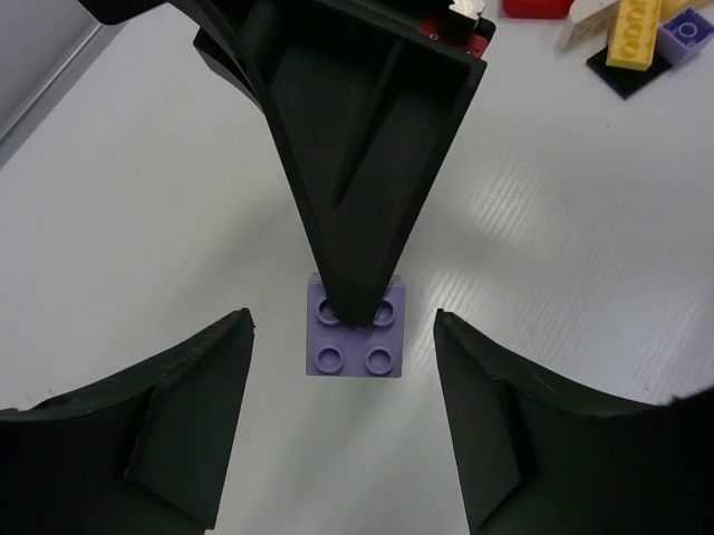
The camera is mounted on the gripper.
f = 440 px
Q1. Putting the lilac brick at (343,350) into the spot the long yellow brick at (633,36) currently occupies means moving it which way in the image, left or right? Return JSON.
A1. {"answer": "right"}

Q2. If the long yellow brick at (633,36) is ranked as less distant from the camera than the lilac brick at (343,350), is that ranking correct or wrong? Return JSON.
A2. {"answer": "wrong"}

Q3. If the lilac brick at (343,350) and the long yellow brick at (633,36) swapped places, which way would the long yellow brick at (633,36) have to move across the image, right or left? Return JSON.
A3. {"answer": "left"}

Q4. Trimming the image from the bottom edge upward, which of the lilac brick at (343,350) or the long yellow brick at (633,36) stays visible longer? Return JSON.
A4. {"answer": "the long yellow brick"}

